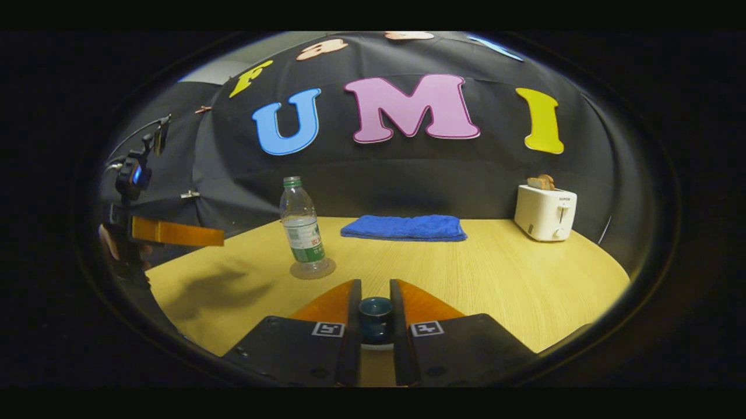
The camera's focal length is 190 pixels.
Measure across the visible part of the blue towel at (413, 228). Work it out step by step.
Real size ~ 35.4 cm
Edge pixels: (343, 228), (461, 228)
Size in pixels = 461 - 343 = 118 px
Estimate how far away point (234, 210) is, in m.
0.776
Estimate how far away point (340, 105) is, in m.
0.522
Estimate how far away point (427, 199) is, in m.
0.605
